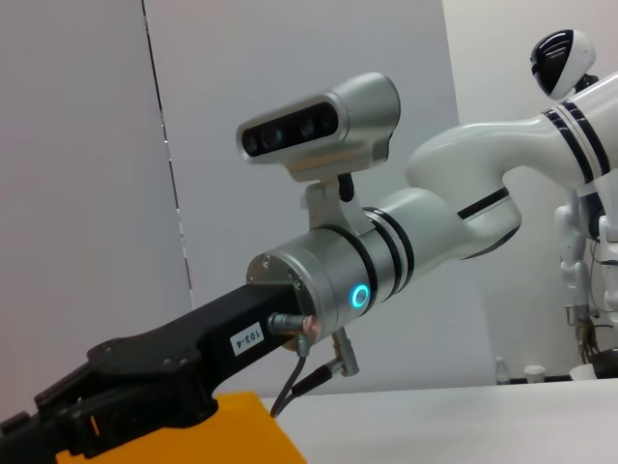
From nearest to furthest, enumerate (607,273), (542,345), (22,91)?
1. (22,91)
2. (607,273)
3. (542,345)

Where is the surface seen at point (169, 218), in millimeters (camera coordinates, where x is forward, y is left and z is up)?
(810, 183, 22)

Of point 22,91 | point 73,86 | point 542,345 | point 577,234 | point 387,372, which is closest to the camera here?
point 22,91

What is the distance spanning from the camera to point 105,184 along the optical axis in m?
0.687

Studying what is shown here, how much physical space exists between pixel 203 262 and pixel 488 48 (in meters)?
1.940

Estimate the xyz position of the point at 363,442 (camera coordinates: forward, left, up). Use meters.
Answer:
(0.620, -0.064, -0.217)

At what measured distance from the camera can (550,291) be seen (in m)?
2.434

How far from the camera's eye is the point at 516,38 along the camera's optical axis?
2347 mm

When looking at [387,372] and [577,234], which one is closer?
[387,372]

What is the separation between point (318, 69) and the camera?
77.5cm

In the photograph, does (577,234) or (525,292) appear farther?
(525,292)

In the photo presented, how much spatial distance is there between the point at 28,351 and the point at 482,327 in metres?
0.521

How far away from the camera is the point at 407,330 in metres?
0.771

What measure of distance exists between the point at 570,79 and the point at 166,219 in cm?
158.4

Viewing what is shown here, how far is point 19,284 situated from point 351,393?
43.0 cm

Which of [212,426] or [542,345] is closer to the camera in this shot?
[212,426]

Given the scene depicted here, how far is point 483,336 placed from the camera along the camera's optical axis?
29.56 inches

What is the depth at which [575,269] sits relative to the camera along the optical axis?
7.234 feet

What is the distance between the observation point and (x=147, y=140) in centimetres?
79.0

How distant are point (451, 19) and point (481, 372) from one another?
1.989 meters

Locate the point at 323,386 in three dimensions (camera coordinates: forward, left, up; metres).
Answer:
(0.801, -0.028, -0.206)

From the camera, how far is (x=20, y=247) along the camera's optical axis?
550mm

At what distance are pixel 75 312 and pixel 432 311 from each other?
429mm
